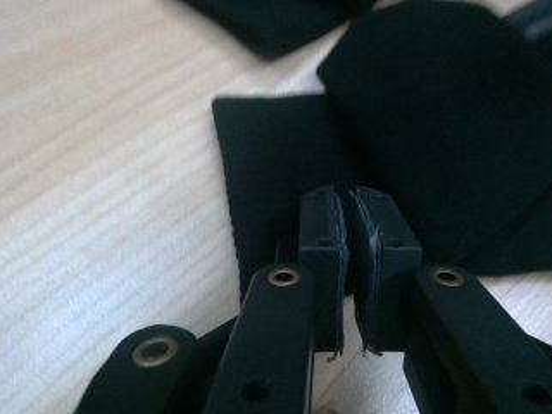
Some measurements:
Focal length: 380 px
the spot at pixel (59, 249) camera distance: 12.0cm
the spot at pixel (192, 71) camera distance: 14.8cm
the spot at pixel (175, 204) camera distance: 12.6cm
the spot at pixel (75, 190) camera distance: 12.8cm
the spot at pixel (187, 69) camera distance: 14.9cm
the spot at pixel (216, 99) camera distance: 14.1cm
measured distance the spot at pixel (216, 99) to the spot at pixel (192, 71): 1.8cm
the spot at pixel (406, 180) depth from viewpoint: 10.6cm
